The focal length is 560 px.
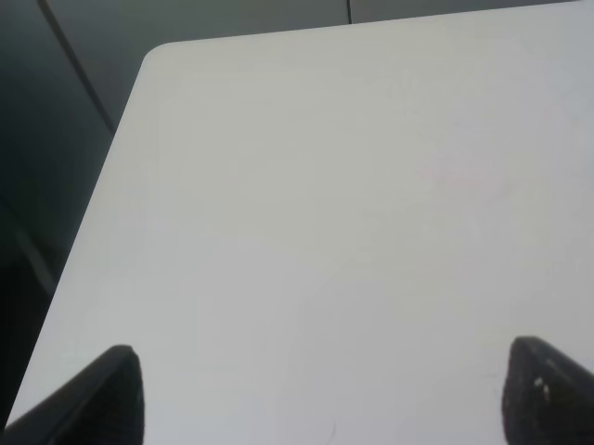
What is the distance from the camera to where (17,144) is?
37.15 inches

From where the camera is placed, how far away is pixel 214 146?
0.534 meters

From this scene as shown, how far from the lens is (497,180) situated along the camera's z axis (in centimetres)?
45.4

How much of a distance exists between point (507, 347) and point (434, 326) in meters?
0.046

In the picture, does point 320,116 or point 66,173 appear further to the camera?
point 66,173

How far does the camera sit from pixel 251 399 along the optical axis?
1.192 feet

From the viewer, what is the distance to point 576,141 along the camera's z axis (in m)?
0.469

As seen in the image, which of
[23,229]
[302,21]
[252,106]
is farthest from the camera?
[23,229]

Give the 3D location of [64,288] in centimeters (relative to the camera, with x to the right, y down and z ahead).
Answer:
(-18.1, 5.5, 44.7)

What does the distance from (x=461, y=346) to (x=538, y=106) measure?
252 millimetres

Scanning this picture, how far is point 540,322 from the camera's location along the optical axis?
0.369 meters

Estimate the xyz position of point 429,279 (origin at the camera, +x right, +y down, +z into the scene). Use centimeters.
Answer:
(9.5, 4.3, 40.2)

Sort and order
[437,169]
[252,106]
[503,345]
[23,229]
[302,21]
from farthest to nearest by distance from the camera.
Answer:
[23,229]
[302,21]
[252,106]
[437,169]
[503,345]

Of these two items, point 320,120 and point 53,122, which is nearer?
point 320,120

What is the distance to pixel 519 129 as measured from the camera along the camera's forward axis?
489 mm

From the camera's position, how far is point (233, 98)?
22.80 inches

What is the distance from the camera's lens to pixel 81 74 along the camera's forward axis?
828mm

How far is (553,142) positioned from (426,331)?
0.692ft

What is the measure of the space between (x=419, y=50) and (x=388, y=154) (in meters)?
0.157

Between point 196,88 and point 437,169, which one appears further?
point 196,88

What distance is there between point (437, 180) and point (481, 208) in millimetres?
44

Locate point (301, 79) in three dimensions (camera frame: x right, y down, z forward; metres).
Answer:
(0.006, -0.145, 0.584)

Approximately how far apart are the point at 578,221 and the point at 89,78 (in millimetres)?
689
